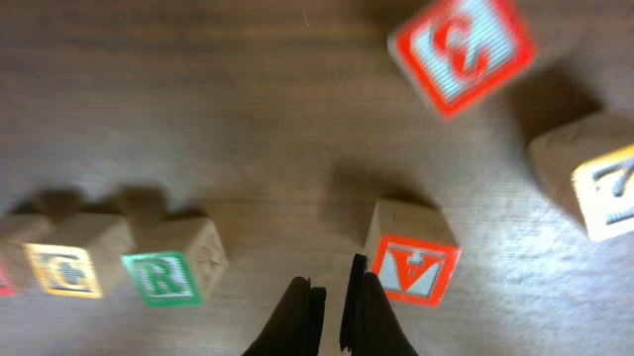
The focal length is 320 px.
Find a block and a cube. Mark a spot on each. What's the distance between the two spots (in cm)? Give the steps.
Block: pixel (412, 250), depth ≈ 12.1 cm
Cube: pixel (176, 265), depth ≈ 13.8 cm
Difference in the image plane ≈ 9.7 cm
Depth difference = 13.8 - 12.1 = 1.7 cm
Distance = sqrt(difference in the image plane^2 + depth difference^2) = sqrt(9.7^2 + 1.7^2) = 9.8 cm
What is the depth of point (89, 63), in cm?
14.0
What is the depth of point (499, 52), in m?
0.091
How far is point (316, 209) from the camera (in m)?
0.153
